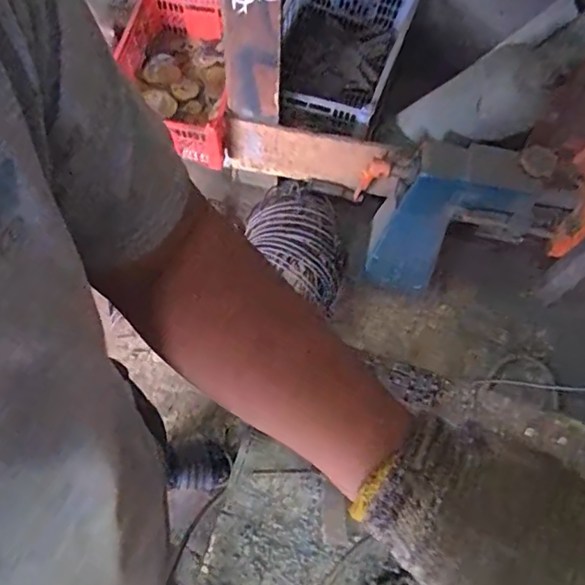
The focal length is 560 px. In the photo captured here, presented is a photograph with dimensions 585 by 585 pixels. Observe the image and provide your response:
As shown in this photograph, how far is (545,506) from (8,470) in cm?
23.3

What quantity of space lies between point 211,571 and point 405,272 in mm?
1053

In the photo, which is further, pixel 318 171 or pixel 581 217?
pixel 318 171

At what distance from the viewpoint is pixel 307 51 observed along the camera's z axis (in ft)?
5.051

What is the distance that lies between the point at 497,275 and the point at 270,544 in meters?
1.292

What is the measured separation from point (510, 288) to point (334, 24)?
857 millimetres

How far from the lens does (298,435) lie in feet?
1.057

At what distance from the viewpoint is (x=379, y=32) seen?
1.467 m

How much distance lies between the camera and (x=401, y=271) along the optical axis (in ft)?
4.420

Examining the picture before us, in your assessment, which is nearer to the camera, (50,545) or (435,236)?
(50,545)

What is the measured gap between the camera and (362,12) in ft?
4.824

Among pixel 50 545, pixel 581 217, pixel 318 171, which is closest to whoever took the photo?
pixel 50 545

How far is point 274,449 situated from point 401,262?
38.89 inches

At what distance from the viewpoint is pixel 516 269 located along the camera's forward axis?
147.0 centimetres

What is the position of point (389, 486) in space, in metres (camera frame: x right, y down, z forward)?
(0.047, 0.094, 0.274)

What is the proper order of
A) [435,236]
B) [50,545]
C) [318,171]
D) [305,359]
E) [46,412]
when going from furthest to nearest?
[318,171] → [435,236] → [305,359] → [50,545] → [46,412]

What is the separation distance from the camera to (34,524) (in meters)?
0.247

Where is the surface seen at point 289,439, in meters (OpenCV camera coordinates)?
(-0.002, 0.086, 0.325)

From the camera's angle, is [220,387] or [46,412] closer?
[46,412]

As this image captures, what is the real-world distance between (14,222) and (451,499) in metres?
0.227

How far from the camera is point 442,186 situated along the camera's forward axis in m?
1.109

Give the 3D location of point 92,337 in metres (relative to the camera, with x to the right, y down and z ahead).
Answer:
(-0.093, 0.021, 0.254)

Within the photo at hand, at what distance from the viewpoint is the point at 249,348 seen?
0.330 metres
